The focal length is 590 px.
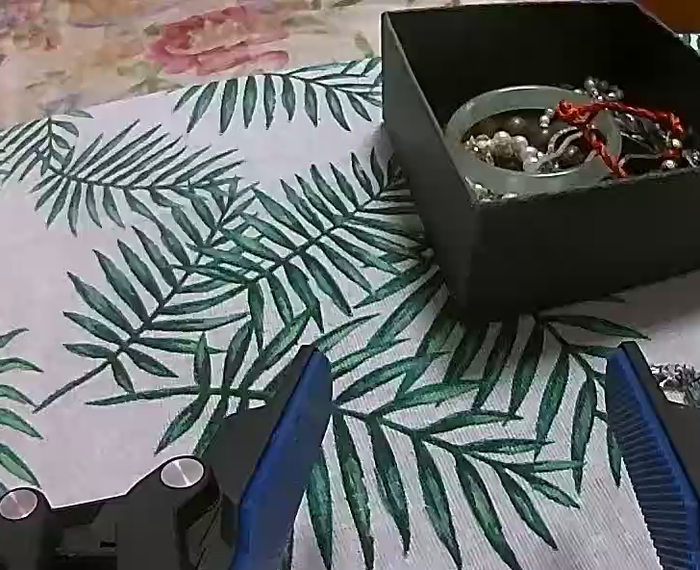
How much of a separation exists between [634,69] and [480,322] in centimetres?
16.1

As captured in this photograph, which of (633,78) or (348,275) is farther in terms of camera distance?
(633,78)

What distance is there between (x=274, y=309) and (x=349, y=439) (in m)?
0.056

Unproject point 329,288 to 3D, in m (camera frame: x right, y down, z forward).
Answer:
(-0.007, 0.001, 0.213)

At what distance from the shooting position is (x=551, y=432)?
0.168 m

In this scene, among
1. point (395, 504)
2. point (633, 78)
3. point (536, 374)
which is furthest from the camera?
point (633, 78)

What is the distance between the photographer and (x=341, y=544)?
0.502 ft

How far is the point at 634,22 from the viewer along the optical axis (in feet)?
0.787

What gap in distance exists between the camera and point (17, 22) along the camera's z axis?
1.052 m

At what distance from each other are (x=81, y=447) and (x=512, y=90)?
222mm

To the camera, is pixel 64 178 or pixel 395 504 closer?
pixel 395 504

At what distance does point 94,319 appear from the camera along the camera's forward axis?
209mm

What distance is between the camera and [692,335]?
0.183 m

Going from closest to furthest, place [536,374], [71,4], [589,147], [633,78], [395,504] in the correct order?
[395,504] → [536,374] → [589,147] → [633,78] → [71,4]

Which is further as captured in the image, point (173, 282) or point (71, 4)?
point (71, 4)

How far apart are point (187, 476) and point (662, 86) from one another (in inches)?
9.98

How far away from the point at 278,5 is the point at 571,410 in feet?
3.590

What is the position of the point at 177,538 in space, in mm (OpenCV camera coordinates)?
(-25, 35, 73)

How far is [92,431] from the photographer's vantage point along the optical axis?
0.179 m

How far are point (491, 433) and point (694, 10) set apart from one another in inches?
68.77

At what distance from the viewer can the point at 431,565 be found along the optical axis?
14.7cm

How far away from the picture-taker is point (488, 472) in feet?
0.534

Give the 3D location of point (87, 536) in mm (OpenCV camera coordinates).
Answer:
(-41, 38, 78)
